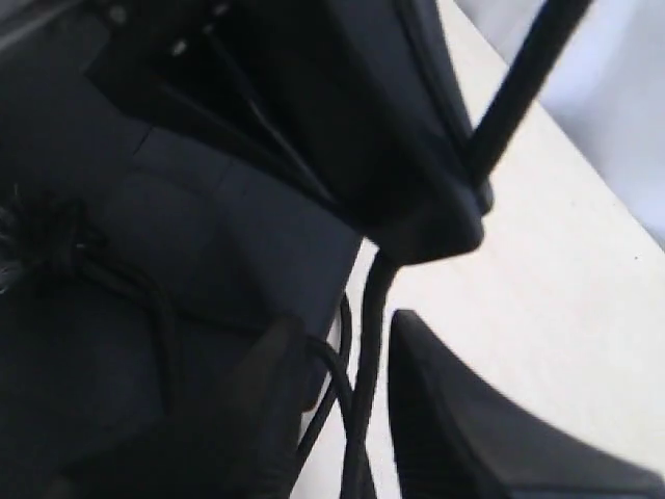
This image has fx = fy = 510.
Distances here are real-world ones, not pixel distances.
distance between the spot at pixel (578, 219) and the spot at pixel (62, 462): 35.6 centimeters
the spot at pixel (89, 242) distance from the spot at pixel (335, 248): 10.2 centimeters
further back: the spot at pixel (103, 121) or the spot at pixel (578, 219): the spot at pixel (578, 219)
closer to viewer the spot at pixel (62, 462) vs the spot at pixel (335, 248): the spot at pixel (62, 462)
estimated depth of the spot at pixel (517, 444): 6.4 centimeters
